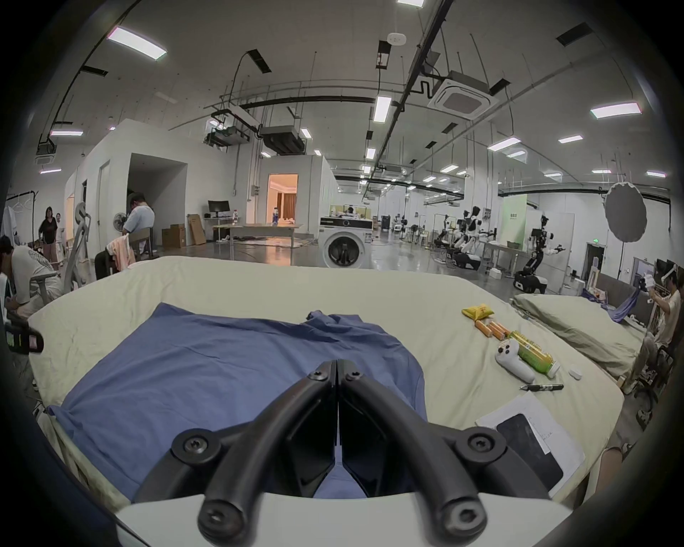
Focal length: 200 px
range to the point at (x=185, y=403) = 21.5cm
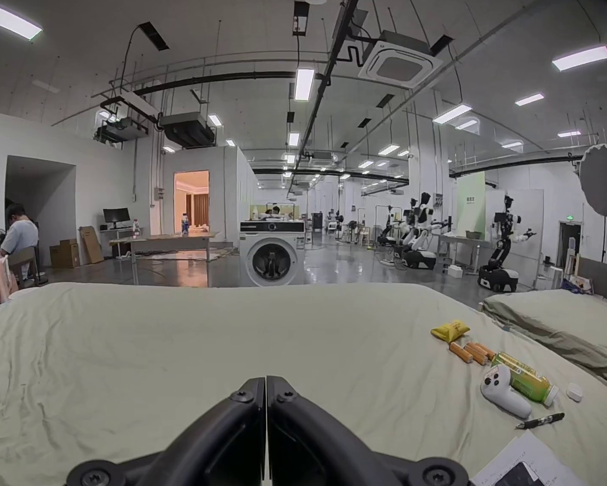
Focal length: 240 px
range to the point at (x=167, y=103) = 567.1cm
